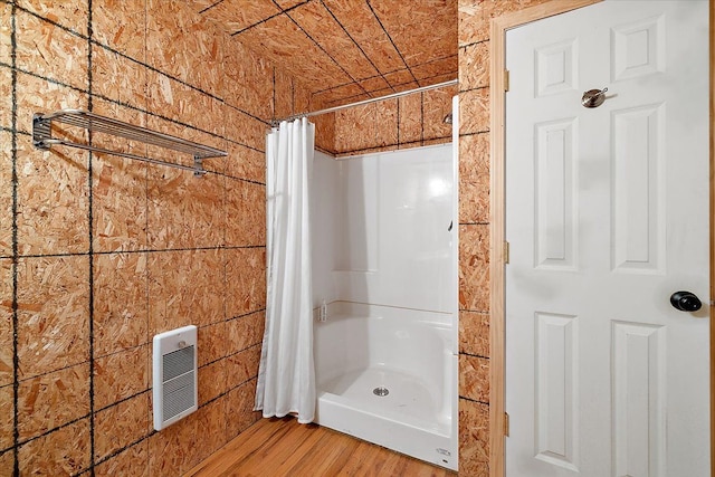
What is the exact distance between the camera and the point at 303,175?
1.96m

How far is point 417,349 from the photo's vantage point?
2.46m

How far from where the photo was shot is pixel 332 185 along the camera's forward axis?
2820mm

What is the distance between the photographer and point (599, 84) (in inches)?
45.0

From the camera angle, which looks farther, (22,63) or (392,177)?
(392,177)

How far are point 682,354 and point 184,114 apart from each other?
2356 mm

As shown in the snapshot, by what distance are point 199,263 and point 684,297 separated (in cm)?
208

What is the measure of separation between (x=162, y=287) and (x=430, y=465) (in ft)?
5.48

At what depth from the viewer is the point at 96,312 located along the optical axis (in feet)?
4.10

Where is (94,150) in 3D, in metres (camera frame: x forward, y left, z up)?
(1.18, 1.03, 0.35)

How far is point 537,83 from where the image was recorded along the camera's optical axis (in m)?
1.25

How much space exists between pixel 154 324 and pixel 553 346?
1.80m

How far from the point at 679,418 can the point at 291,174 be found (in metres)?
2.10

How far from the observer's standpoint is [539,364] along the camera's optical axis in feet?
4.11

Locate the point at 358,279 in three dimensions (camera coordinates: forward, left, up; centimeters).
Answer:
(279, -1, -38)

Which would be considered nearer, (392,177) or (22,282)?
(22,282)

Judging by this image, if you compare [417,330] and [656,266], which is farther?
[417,330]

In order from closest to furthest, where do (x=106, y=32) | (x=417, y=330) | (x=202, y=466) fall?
(x=106, y=32)
(x=202, y=466)
(x=417, y=330)

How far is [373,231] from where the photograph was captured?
273 cm

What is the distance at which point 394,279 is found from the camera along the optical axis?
2650mm

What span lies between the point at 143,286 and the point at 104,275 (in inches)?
6.7

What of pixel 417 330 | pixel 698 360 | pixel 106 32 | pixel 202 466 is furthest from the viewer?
pixel 417 330

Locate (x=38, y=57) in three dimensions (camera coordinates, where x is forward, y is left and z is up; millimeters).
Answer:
(1097, 1162, 659)
